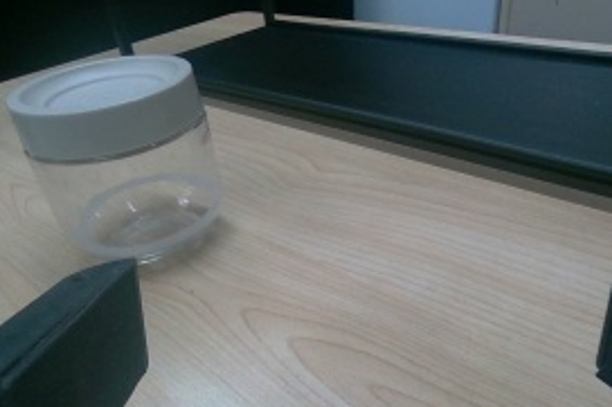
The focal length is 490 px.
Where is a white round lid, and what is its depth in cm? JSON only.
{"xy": [109, 106], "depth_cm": 18.6}
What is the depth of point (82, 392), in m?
0.07
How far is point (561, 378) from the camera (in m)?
0.17
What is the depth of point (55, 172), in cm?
20.0
